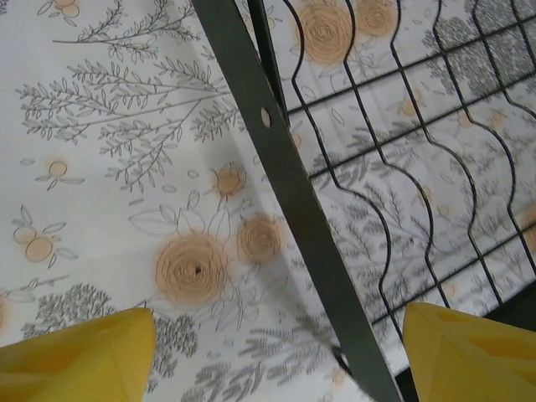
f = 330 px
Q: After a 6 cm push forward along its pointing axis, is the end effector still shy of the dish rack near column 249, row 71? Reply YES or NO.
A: YES.
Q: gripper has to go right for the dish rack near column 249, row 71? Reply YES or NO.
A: NO.
